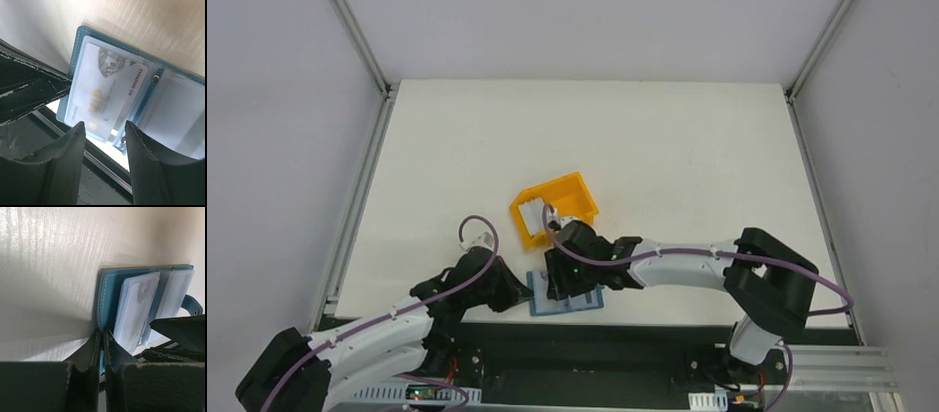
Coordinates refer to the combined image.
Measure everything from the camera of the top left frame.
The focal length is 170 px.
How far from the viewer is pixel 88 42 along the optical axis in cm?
14.2

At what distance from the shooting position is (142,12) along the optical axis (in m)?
0.129

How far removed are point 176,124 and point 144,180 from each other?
0.084 meters

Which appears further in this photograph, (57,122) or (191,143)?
(57,122)

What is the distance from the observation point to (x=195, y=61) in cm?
12.4

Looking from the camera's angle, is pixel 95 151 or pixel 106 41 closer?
pixel 106 41

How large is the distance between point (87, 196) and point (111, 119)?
0.141 m

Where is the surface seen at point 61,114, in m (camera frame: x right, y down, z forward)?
(-0.046, 0.014, 0.191)

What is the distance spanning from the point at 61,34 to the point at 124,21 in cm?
6.7

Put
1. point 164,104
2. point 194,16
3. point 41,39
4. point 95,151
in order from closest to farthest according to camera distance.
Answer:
point 194,16 → point 164,104 → point 41,39 → point 95,151

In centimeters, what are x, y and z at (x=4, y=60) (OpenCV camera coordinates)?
(-7.6, -3.3, 13.1)

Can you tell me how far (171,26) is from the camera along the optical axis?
0.404 feet

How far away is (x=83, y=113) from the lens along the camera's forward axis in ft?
0.564

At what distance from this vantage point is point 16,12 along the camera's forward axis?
181mm

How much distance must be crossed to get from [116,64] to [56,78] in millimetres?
58

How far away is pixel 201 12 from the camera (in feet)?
0.369

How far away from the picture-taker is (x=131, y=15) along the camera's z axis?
13.3 cm

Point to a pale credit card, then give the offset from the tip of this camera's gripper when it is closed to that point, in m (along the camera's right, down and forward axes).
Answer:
[106,92], offset (0.001, -0.029, 0.004)
